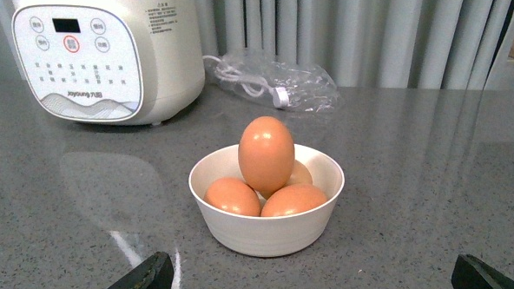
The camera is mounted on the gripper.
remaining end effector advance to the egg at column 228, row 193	5.6 inches
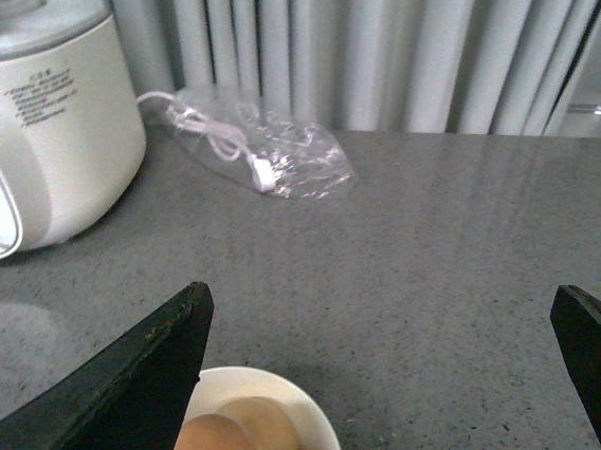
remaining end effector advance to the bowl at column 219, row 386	2.8 inches
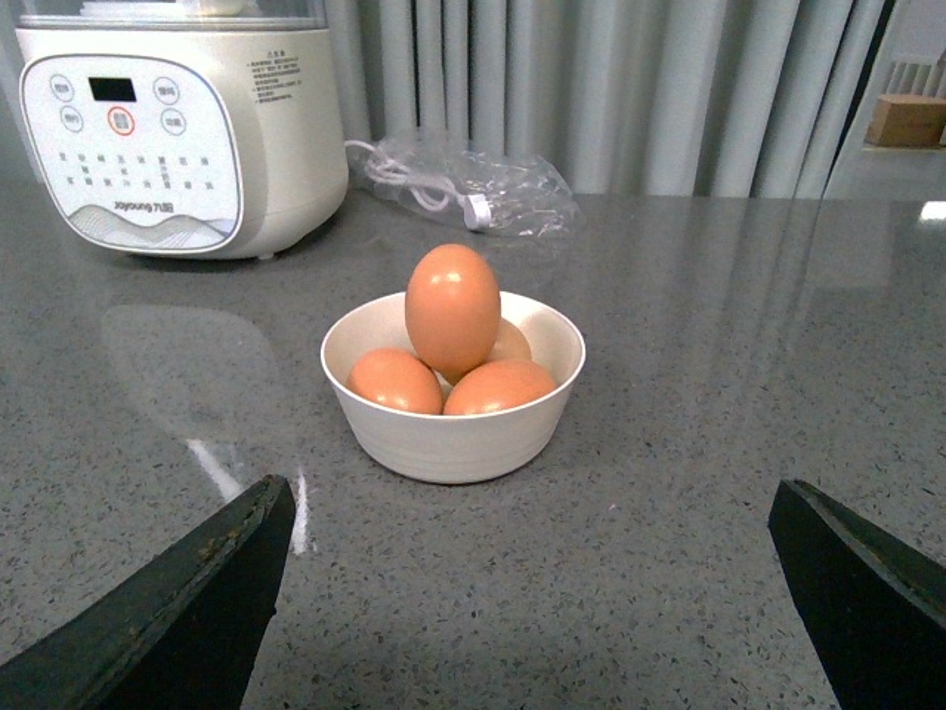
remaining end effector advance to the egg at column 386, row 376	5.6 inches
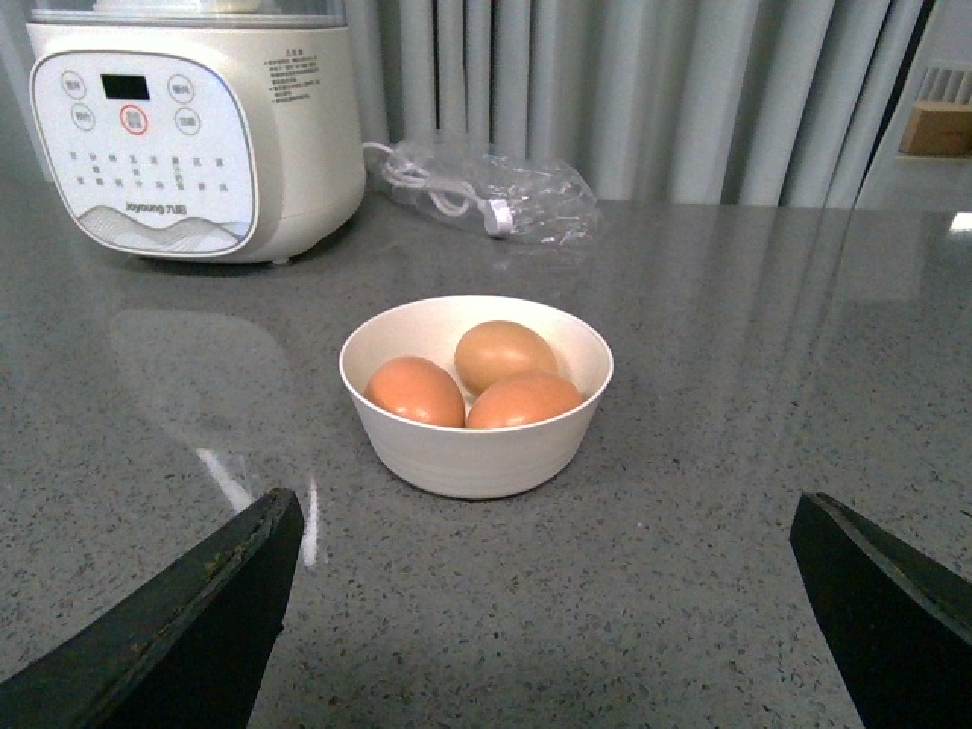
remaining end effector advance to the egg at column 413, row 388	5.5 inches
